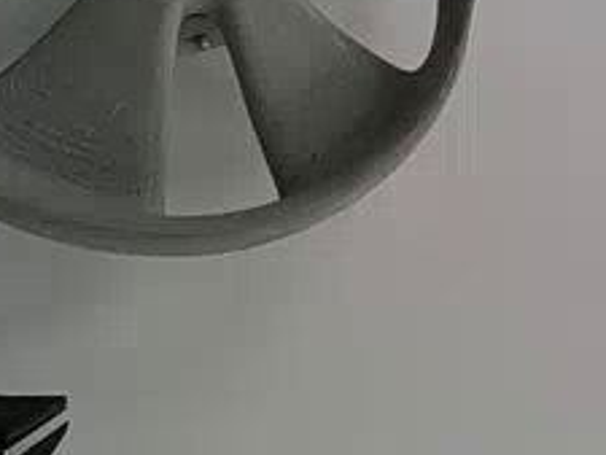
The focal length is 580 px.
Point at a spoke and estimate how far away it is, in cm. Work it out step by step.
Location: (321, 90)
Endpoints: (228, 38), (364, 152)
Size in pixels = sqrt((364 - 228)^2 + (152 - 38)^2) = 177 px
Actual size ≈ 7.9 cm
Distance from the camera = focal length * actual size / size in pixels = 580 * 7.9 / 177 = 25.9 cm
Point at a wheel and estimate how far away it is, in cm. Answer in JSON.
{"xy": [47, 149], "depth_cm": 22.9}
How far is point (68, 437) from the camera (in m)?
0.29
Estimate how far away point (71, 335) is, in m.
0.30
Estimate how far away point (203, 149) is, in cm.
33.8
